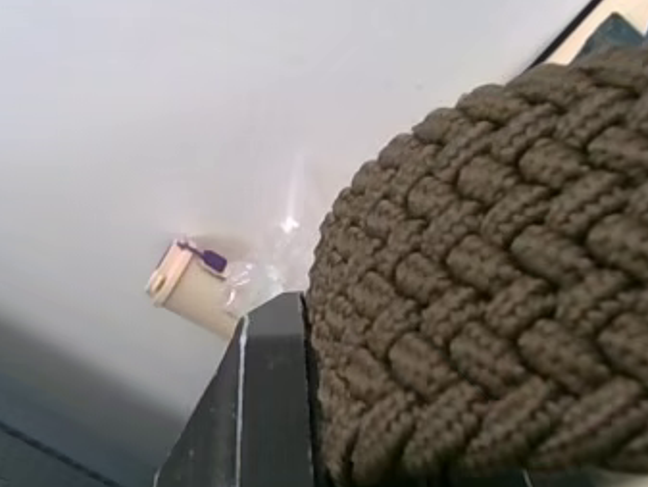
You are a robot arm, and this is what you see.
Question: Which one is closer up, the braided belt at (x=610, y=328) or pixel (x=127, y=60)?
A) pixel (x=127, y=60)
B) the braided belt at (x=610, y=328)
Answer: B

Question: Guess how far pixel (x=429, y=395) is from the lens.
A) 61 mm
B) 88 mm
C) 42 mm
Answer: A

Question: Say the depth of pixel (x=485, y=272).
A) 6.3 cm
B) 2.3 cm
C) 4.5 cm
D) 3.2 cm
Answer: A

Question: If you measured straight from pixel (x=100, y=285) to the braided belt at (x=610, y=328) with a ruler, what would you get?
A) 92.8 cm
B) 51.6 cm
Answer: A

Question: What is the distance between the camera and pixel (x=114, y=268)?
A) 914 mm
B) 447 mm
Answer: A

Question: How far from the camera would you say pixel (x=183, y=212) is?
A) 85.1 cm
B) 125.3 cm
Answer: A

